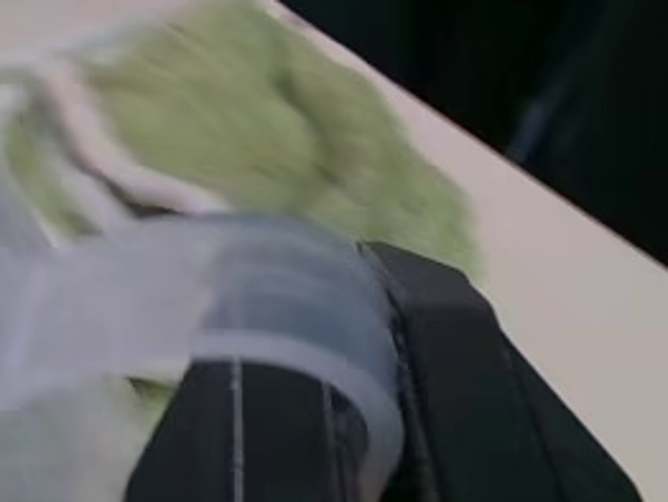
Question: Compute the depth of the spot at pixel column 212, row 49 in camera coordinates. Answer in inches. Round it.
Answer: 11 inches

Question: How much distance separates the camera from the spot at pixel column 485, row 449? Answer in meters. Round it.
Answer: 0.07 meters

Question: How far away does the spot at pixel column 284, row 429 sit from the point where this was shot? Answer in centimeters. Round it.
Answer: 7 centimeters

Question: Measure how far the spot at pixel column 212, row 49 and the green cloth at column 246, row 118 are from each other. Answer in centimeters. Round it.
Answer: 3 centimeters

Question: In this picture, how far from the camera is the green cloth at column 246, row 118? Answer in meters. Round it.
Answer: 0.26 meters

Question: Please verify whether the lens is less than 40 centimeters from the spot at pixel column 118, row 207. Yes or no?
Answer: yes

